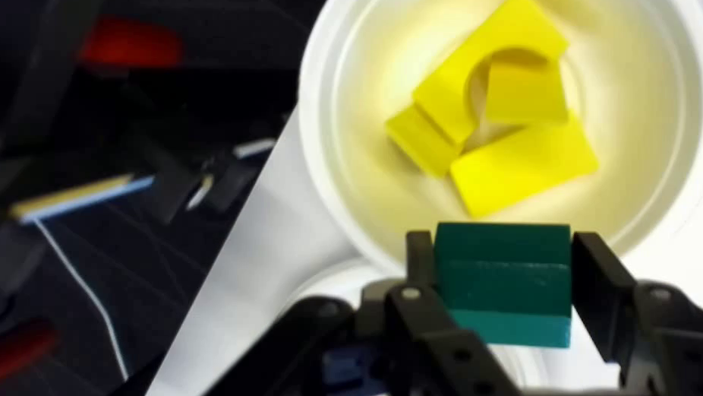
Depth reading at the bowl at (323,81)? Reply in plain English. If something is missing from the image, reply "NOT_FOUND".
In camera coordinates, the bowl at (323,81) has a depth of 22.1 cm.
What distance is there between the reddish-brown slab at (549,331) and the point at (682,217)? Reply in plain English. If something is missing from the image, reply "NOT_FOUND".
NOT_FOUND
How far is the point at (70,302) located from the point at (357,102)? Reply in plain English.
The segment joining the point at (70,302) and the point at (357,102) has a length of 123.0 cm.
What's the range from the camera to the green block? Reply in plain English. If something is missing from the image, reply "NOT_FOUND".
From where the picture was taken, the green block is about 16.1 cm away.
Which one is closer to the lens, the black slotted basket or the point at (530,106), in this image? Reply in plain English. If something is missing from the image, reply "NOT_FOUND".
NOT_FOUND
